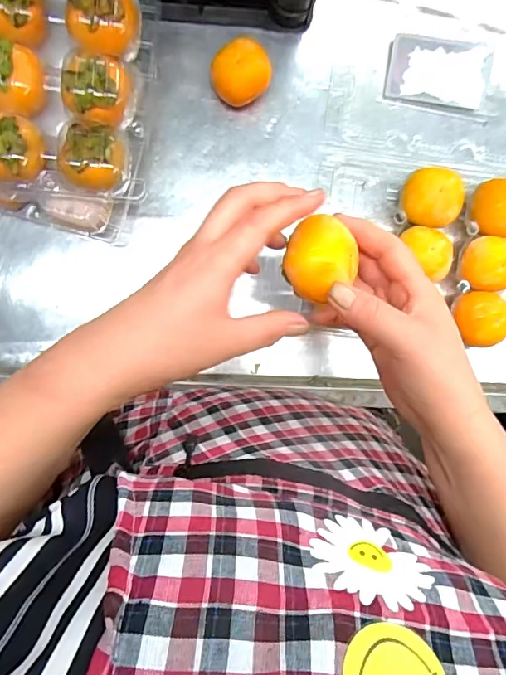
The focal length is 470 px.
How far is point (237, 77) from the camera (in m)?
0.418
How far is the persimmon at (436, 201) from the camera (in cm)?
45.3
